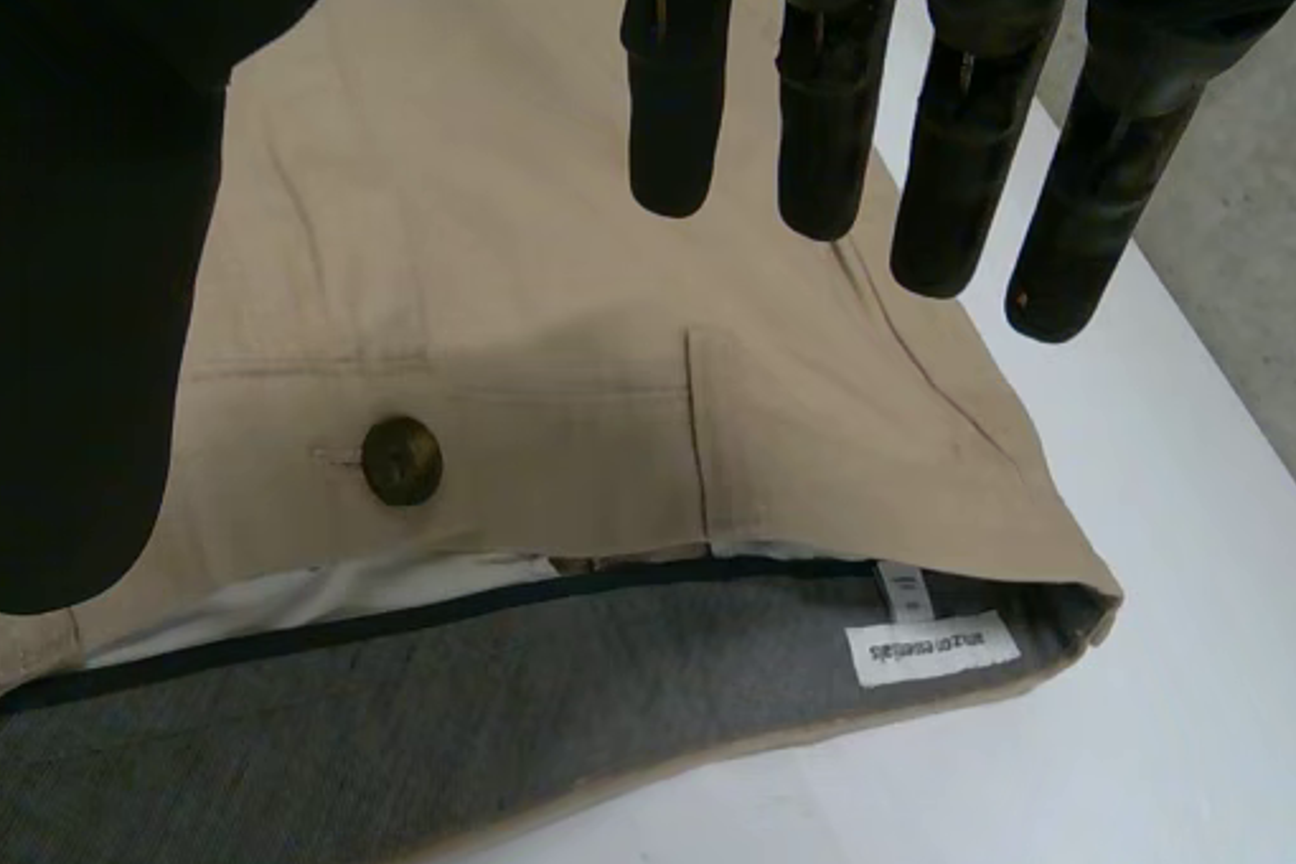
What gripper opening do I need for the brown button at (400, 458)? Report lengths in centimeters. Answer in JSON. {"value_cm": 1.7}
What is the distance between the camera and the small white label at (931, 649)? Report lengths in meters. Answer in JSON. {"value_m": 0.294}
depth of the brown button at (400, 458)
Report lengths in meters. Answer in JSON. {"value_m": 0.218}
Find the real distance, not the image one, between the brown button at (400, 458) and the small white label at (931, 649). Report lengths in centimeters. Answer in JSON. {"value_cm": 16.5}
